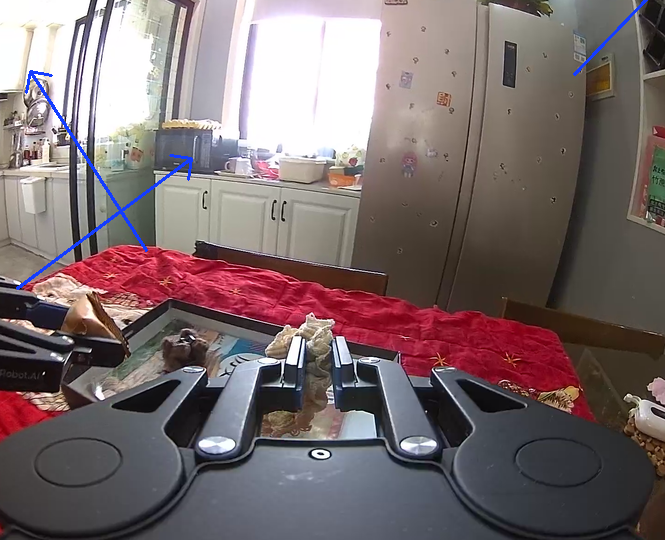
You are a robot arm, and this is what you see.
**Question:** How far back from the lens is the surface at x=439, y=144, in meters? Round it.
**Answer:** 1.2 m

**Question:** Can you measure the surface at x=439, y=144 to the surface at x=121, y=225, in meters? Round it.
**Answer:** 2.0 m

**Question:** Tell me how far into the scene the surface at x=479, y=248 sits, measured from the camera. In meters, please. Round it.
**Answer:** 1.3 m

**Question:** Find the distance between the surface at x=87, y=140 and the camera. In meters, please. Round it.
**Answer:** 1.4 m

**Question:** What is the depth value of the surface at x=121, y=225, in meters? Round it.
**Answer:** 2.0 m

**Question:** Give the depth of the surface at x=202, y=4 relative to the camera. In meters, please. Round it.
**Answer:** 1.8 m

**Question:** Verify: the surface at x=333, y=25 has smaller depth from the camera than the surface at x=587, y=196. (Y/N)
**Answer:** N

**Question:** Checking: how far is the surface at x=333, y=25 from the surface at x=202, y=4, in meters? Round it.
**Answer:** 1.0 m

